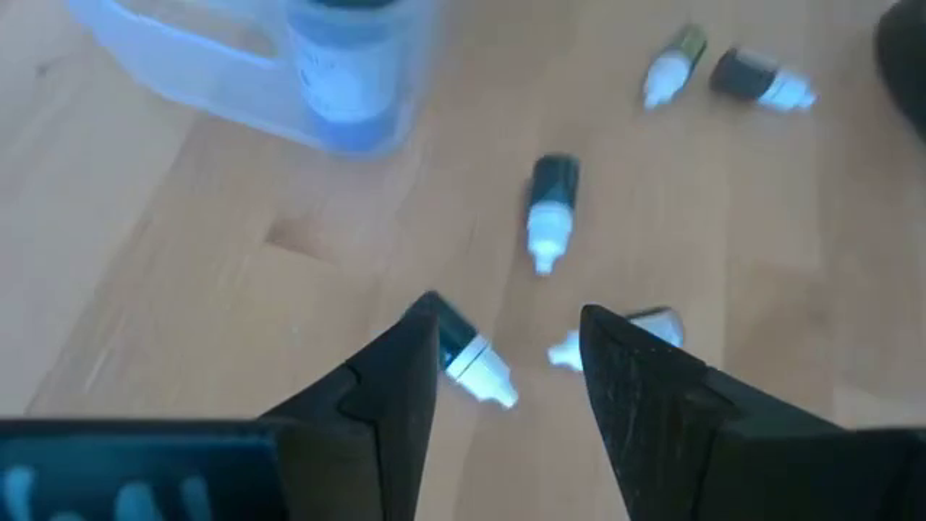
What's the distance to the dark white-capped bottle seen at (x=750, y=78) from the camera position? I need it in m. Round it. Leave out the unit. 0.23
What's the distance to the white cap seen at (x=670, y=70) from the camera position? I need it in m. Round it. Leave out the unit. 0.22
How far should the hand move laterally to line up with the dark white-capped bottle seen at (x=750, y=78)? I need it in m. Round it. Leave out the unit. Use signs: + is right. 0.13
Estimate the sideways and vertical offset of the white cap seen at (x=670, y=70) from the gripper's line of sight. I need it in m. Round it. Leave out the unit. Positive means right and up. 0.09, 0.06
How much should the hand move up or down, in its own frame, to line up with the dark white-capped bottle seen at (x=750, y=78)? I need it in m. Round it. Leave out the unit. Positive means up. 0.06
